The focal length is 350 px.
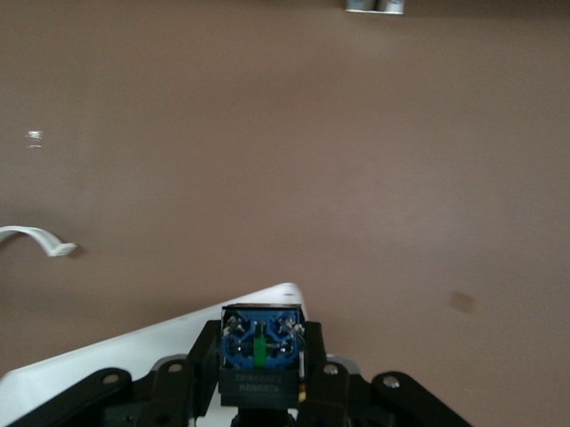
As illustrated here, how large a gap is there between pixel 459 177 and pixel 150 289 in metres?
0.475

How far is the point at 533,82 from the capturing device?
49.1cm

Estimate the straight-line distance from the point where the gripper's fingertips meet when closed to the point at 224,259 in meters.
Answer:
0.349

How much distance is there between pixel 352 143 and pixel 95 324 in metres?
0.467

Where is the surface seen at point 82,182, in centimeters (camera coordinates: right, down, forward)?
(-32.2, -5.1, 53.7)

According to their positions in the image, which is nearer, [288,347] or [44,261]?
[288,347]

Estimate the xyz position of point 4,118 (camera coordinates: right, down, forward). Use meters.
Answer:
(-0.466, -0.159, 0.562)

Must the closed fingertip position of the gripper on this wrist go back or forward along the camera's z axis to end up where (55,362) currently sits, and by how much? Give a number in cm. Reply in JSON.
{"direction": "forward", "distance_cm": 13.1}

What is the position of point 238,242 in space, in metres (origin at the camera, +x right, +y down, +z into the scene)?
(-0.072, 0.040, 0.505)

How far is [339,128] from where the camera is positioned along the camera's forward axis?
0.510 m

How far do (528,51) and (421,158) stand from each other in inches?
8.79

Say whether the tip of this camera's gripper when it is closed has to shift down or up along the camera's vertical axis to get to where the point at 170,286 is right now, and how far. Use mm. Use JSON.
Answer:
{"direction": "down", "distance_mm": 46}

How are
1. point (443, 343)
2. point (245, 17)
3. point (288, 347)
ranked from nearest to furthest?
point (288, 347)
point (443, 343)
point (245, 17)

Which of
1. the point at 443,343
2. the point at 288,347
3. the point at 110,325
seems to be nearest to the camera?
the point at 288,347

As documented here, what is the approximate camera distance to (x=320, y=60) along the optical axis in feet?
1.720

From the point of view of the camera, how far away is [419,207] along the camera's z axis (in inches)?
19.16

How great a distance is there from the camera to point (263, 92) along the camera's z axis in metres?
0.527

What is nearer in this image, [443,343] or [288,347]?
[288,347]

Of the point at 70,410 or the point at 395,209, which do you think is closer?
the point at 70,410

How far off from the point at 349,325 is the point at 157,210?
0.329 metres

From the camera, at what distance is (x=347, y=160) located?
1.652 ft

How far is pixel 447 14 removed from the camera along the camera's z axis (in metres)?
0.514

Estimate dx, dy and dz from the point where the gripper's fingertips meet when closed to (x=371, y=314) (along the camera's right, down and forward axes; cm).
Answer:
(12.8, 7.8, 31.3)

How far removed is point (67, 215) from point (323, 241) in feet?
1.310

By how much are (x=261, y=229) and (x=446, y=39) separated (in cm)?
39.5

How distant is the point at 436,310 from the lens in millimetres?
469

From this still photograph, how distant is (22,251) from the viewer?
0.534 meters
